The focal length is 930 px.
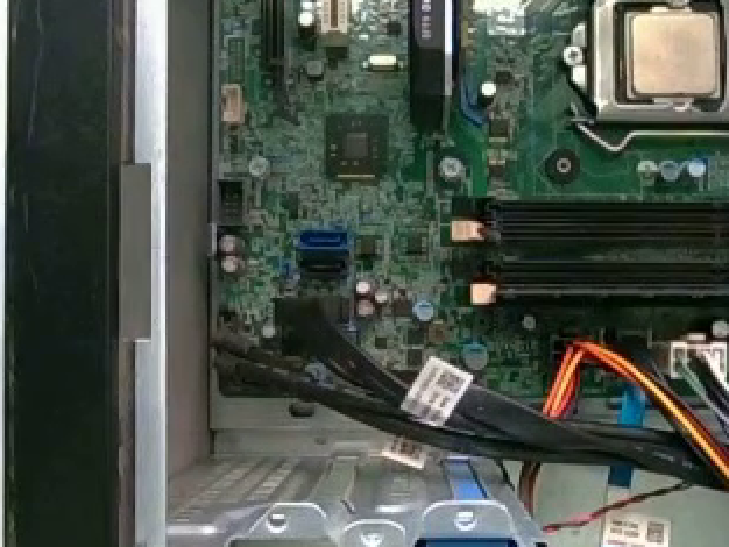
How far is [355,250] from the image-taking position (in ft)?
1.04

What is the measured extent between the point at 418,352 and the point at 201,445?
79 millimetres

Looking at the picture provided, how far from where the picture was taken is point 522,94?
0.32 meters

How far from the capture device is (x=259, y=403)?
1.066ft

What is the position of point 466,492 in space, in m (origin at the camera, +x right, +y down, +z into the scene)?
(0.023, 0.049, 0.204)

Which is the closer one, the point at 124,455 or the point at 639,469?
the point at 124,455

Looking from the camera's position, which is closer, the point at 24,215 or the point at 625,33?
the point at 24,215

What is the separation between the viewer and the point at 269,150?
0.32 metres

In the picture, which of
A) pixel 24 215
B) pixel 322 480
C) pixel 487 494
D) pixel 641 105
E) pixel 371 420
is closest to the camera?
pixel 24 215

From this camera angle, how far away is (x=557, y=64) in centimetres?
32.2

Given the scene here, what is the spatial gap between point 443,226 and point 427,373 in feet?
0.28

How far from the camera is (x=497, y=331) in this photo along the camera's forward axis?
314mm

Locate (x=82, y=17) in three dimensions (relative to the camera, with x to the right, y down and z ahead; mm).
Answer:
(-49, -45, 166)

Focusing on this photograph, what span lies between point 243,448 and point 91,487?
6.52 inches

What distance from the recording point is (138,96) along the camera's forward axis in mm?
172

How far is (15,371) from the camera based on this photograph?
6.39 inches

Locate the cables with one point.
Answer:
(692, 422)

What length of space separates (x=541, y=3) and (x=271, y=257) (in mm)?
129
